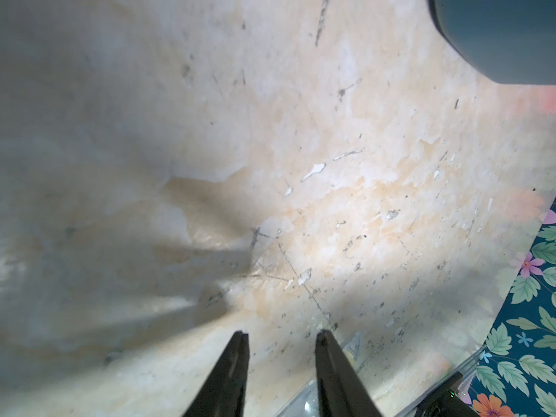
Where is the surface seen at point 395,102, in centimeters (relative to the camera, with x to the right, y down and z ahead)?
(6.6, -5.5, 12.8)

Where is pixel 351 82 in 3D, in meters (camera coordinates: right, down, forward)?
(0.035, -0.055, 0.108)

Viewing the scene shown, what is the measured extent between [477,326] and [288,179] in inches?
24.03

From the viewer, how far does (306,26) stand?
0.291ft

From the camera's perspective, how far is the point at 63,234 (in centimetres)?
6.9

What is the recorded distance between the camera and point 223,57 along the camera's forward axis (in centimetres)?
7.7

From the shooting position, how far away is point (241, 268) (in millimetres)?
105

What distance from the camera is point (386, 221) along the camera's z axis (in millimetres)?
158

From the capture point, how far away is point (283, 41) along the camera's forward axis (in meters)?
0.086

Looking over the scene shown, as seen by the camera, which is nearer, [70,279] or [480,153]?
[70,279]

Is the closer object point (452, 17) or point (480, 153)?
point (452, 17)

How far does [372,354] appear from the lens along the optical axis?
21.3 centimetres

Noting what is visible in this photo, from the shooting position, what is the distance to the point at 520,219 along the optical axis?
391 mm

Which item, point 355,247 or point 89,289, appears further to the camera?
point 355,247

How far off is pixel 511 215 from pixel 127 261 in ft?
1.625

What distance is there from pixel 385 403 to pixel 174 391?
29.1cm

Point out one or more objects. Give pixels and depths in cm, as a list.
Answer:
- storage box (526,40): 10.0 cm

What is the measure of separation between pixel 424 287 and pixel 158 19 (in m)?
0.282
